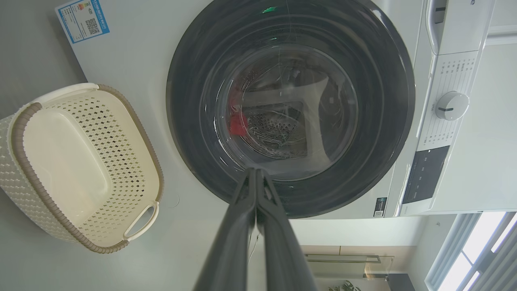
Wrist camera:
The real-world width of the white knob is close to 5.0 centimetres.
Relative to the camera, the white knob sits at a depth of 32.8 centimetres.
